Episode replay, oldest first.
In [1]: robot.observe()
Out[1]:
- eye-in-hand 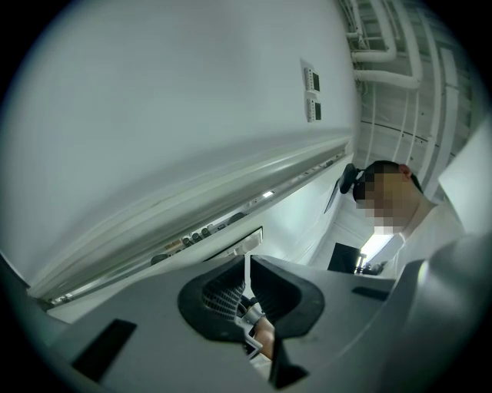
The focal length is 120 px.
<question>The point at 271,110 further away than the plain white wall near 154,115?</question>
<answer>yes</answer>
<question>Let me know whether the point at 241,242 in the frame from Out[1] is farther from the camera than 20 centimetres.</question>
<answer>yes</answer>
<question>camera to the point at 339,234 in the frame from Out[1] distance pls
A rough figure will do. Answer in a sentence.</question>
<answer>The depth at the point at 339,234 in the frame from Out[1] is 141 centimetres.</answer>
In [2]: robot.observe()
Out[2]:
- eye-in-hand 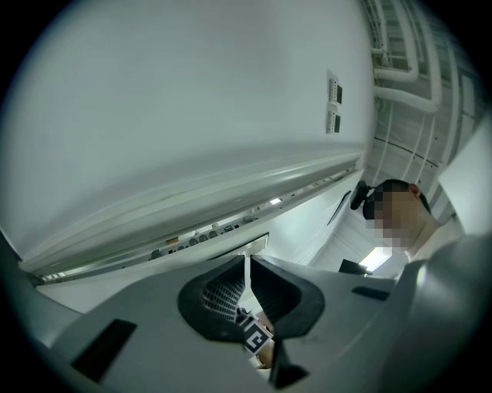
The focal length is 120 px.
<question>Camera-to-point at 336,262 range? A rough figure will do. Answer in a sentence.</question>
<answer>In this image, the depth of the point at 336,262 is roughly 143 centimetres.</answer>
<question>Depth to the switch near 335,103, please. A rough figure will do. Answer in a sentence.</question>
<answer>The distance from the camera to the switch near 335,103 comes out to 30 centimetres.</answer>
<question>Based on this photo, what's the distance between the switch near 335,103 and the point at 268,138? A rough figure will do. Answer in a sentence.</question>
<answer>distance from the switch near 335,103 to the point at 268,138 is roughly 35 centimetres</answer>
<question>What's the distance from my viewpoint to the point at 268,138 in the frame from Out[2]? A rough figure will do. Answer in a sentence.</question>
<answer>As far as I can tell, the point at 268,138 in the frame from Out[2] is 25 centimetres from the camera.</answer>
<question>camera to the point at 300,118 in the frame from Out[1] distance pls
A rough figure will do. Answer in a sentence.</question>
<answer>Seen from the camera, the point at 300,118 in the frame from Out[1] lies at a depth of 31 centimetres.</answer>
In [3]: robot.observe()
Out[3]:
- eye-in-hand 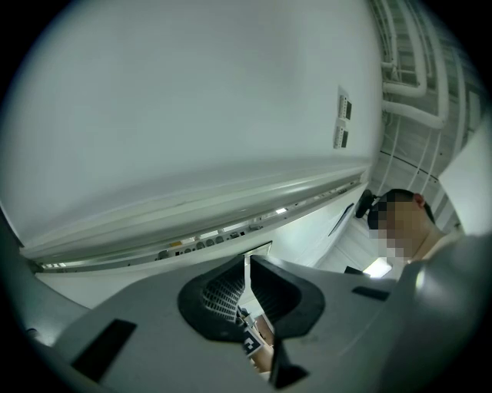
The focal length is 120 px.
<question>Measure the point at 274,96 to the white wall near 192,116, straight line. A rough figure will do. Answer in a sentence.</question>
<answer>A straight line from the point at 274,96 to the white wall near 192,116 would be 17 centimetres long.</answer>
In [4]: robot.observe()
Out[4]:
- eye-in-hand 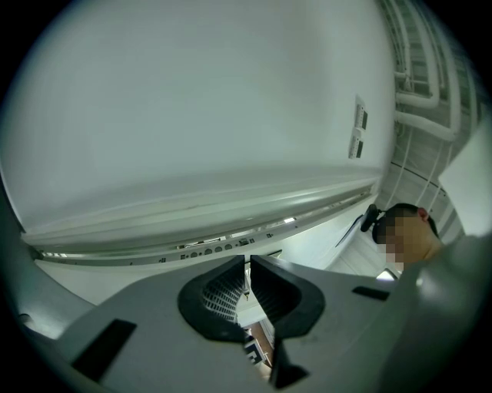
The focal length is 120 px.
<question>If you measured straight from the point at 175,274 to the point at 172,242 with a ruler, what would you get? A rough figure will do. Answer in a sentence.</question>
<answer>The straight-line distance between the point at 175,274 and the point at 172,242 is 20 centimetres.</answer>
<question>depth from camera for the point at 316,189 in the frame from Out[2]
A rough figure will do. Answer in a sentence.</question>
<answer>From where the picture was taken, the point at 316,189 in the frame from Out[2] is about 38 centimetres away.</answer>
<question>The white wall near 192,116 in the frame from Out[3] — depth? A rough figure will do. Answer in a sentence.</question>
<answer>Along the camera's viewing axis, the white wall near 192,116 in the frame from Out[3] is 15 centimetres out.</answer>
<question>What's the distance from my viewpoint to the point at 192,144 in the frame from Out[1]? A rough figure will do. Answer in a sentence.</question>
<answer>Looking through the camera, the point at 192,144 in the frame from Out[1] is about 19 centimetres away.</answer>
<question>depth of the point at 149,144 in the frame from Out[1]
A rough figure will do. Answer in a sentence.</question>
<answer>The point at 149,144 in the frame from Out[1] appears at a camera distance of 15 centimetres.</answer>
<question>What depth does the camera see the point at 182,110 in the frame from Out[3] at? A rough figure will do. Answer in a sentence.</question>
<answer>The point at 182,110 in the frame from Out[3] is at a depth of 14 centimetres.</answer>
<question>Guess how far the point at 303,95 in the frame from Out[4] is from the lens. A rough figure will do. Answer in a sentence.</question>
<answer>Relative to the camera, the point at 303,95 in the frame from Out[4] sits at a depth of 17 centimetres.</answer>
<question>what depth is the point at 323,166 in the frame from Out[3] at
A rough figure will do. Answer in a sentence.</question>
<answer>The point at 323,166 in the frame from Out[3] sits 35 centimetres from the camera.</answer>
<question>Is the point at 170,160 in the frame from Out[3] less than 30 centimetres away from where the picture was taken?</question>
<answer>yes</answer>
